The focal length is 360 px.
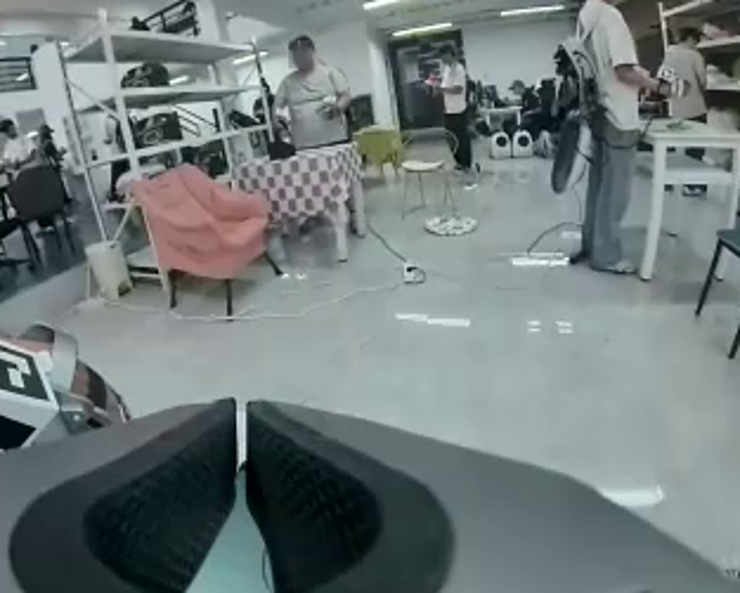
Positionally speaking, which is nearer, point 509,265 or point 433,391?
point 433,391

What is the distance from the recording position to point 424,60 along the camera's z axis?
222.54 inches

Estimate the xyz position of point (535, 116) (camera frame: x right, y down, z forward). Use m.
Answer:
(2.979, -2.845, 5.732)

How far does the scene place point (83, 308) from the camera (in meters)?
2.123

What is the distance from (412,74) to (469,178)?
2.607 metres

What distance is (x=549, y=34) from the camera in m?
5.287

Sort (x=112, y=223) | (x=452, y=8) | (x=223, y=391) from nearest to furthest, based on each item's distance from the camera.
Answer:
(x=223, y=391) → (x=112, y=223) → (x=452, y=8)

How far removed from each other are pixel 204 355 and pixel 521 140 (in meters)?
5.996

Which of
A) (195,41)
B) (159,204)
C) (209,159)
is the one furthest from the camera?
(209,159)

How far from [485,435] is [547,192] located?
3.286m

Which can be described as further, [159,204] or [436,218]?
[436,218]

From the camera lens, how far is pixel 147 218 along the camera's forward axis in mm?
1833

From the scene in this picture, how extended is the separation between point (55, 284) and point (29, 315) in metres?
0.302

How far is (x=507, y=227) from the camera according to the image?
3040 millimetres

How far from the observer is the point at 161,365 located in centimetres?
164.4

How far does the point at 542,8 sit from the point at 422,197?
4.585 meters

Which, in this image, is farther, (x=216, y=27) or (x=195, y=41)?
(x=216, y=27)

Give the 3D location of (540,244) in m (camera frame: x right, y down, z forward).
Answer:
(1.256, -0.338, 2.675)

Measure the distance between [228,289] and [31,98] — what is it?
832.0cm

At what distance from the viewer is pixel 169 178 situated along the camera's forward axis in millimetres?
2110

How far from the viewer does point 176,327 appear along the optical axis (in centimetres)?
195.1

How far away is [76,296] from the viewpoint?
6.942 ft

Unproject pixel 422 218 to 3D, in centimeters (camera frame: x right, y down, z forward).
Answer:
(50.7, -71.9, 344.3)
